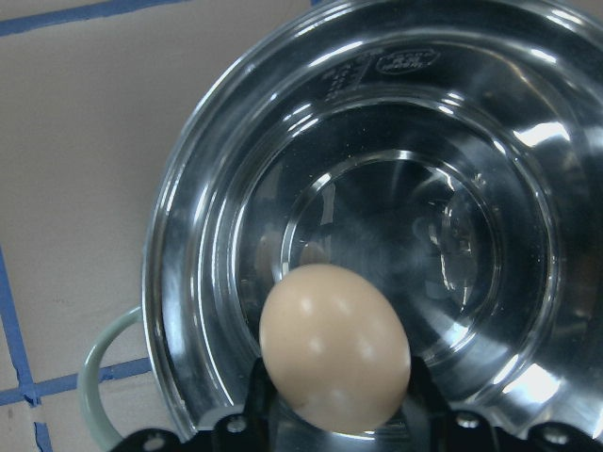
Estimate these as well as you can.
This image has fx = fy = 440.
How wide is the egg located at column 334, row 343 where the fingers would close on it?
4.6 cm
